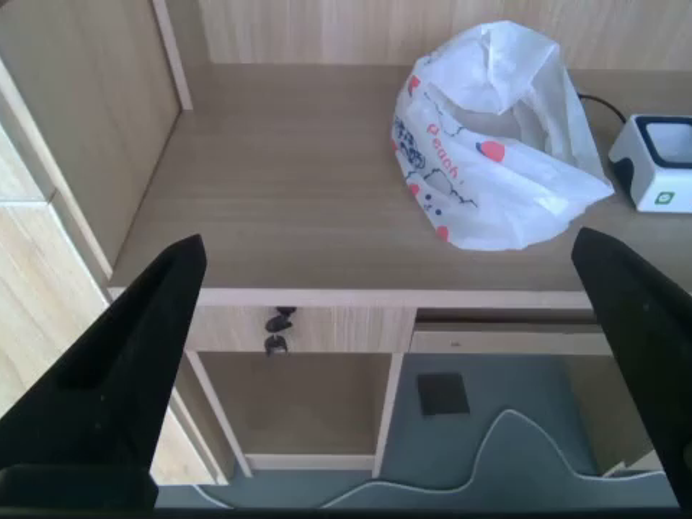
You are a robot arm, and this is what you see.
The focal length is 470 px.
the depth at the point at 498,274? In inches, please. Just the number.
19.4

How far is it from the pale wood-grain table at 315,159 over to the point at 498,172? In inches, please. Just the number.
9.3

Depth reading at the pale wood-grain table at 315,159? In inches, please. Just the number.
24.0

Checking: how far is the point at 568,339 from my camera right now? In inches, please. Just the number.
22.5

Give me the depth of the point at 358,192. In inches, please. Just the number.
22.4

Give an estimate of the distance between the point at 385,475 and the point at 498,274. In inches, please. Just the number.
27.8

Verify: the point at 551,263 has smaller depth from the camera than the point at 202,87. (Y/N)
Y

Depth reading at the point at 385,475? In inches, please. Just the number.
40.5

